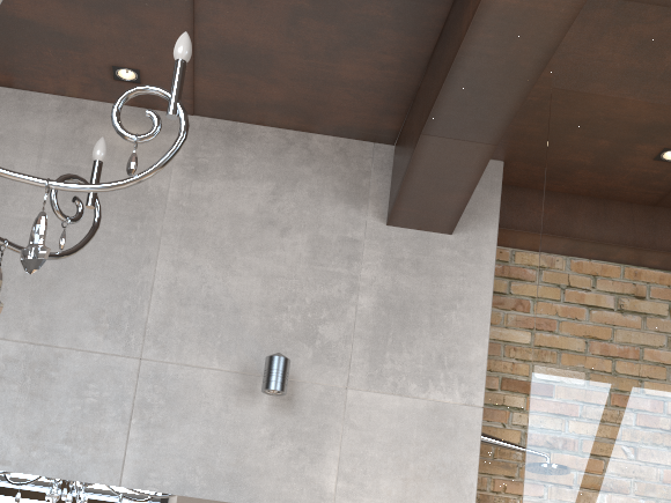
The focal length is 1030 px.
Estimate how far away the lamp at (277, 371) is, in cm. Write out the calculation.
Opposite edges: (279, 353), (274, 395)
True size ≈ 17.2 cm
Size in the image = sqrt((279 - 274)^2 + (395 - 353)^2) = 42 px
Depth = focal length * true size / size in the image = 1030 * 17.2 / 42 = 421.8 cm
